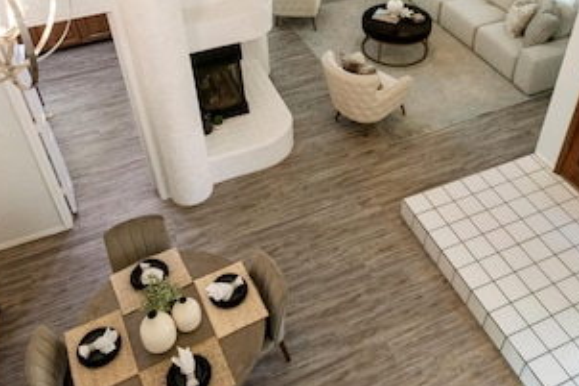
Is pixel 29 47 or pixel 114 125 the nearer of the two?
pixel 29 47

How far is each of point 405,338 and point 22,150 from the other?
11.6 ft

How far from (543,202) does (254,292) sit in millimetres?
2960

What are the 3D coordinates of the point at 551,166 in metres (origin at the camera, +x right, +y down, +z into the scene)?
(2.64, -0.29, 5.61)

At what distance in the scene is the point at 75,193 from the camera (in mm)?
5881

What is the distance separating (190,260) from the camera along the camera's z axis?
439 centimetres

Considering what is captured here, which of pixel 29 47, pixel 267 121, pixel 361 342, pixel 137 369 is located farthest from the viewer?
pixel 267 121

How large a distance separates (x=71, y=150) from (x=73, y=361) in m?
3.06

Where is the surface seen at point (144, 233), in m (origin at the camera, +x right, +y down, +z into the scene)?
(-1.10, 0.28, 4.50)

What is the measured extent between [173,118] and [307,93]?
2.37 m

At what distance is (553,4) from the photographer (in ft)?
22.0

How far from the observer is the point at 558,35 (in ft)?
22.1

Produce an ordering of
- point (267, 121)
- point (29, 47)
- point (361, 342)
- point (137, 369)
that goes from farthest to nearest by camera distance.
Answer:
point (267, 121) > point (361, 342) > point (137, 369) > point (29, 47)

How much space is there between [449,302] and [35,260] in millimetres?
3661

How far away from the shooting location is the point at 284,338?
4.70 meters

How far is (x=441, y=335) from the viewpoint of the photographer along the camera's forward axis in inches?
183

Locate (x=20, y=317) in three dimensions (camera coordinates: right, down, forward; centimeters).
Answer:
(-220, 98, 494)

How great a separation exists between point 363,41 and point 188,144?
11.7ft

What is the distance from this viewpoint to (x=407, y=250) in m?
5.22

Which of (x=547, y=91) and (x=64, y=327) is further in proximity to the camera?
(x=547, y=91)

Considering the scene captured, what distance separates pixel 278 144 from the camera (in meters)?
5.91

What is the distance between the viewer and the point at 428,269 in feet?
16.7
